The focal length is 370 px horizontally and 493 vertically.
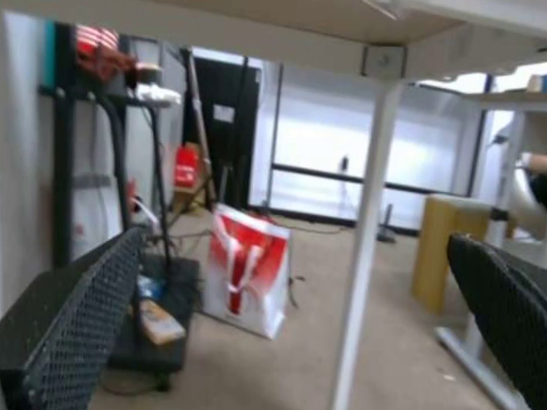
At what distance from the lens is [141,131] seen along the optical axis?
1735 mm

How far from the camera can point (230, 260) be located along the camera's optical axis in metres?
1.338

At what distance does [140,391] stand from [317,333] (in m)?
0.706

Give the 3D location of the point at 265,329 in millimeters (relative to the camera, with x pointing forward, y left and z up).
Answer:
(1348, 28, -341)

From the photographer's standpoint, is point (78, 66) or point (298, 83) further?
point (298, 83)

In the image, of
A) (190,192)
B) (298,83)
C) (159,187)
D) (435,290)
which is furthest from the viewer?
(298,83)

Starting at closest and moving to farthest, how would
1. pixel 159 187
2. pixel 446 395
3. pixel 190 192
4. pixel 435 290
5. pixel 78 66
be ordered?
pixel 78 66
pixel 446 395
pixel 159 187
pixel 435 290
pixel 190 192

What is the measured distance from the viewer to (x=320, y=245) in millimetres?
2543

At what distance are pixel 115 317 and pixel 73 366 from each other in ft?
0.066

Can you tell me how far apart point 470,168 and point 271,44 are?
2.617 metres

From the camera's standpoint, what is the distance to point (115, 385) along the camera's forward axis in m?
0.994

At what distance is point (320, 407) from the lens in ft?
3.537

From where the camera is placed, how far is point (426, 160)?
3150 mm

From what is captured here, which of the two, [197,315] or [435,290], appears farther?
[435,290]

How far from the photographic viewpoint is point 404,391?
1.225 meters

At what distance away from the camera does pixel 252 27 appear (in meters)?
0.705

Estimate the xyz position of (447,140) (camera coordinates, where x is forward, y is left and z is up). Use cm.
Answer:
(313.2, -144.0, 39.8)

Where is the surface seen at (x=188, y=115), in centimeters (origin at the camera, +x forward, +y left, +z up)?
(289.5, 65.8, 52.0)

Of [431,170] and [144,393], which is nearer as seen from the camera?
[144,393]

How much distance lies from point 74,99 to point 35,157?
16.5 centimetres

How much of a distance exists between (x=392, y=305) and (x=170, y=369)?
1.211 meters

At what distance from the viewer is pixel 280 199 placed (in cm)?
309.0

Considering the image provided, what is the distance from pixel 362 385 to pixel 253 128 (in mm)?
1970
